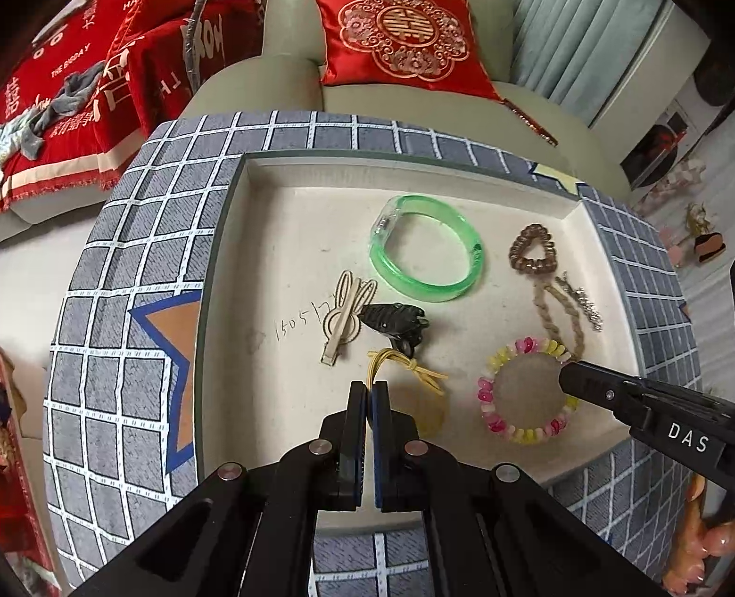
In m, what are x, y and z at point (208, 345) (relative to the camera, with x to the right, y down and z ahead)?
(-0.074, 0.021, 0.120)

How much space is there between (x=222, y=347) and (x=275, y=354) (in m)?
0.029

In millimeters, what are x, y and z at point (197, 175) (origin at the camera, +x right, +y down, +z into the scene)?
(-142, -105, 198)

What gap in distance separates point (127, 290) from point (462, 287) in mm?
220

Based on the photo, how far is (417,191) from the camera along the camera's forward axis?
0.682ft

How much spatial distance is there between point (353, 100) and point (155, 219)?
17.44 inches

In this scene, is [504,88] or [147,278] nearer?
[147,278]

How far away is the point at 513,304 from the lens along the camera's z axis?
0.593 feet

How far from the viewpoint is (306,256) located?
6.80 inches

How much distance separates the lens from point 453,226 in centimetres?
19.6

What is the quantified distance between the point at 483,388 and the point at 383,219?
0.115 meters

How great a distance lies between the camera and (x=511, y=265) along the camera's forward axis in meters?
0.194

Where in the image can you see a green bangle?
(425, 250)

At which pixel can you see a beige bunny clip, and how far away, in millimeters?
[343,318], 158 millimeters

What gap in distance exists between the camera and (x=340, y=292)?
165mm

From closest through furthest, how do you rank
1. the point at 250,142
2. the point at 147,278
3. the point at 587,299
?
the point at 147,278 < the point at 587,299 < the point at 250,142

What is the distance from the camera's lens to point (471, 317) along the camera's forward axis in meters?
0.171

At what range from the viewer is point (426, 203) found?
0.625ft

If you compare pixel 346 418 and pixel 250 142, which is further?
pixel 250 142

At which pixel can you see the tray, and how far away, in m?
(235, 275), 0.158 m
